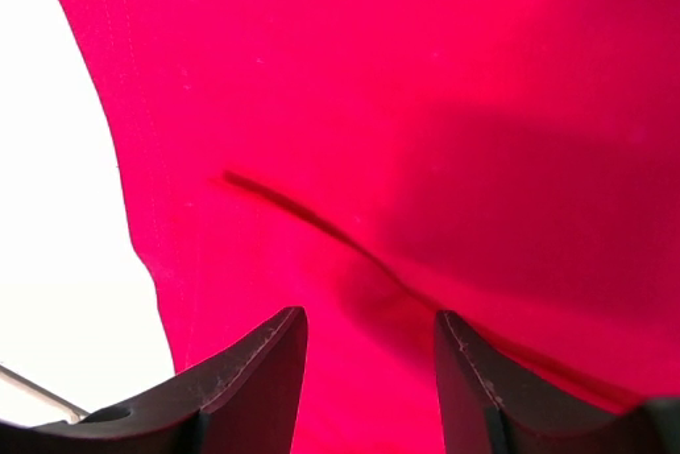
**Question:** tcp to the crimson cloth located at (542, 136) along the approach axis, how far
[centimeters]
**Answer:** roughly 2.5 cm

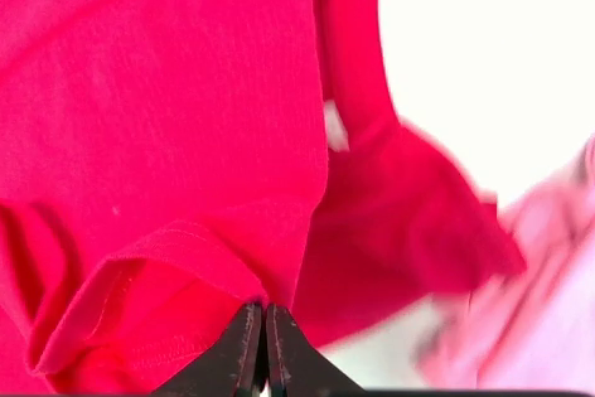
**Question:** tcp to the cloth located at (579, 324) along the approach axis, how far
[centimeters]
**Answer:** roughly 4.5 cm

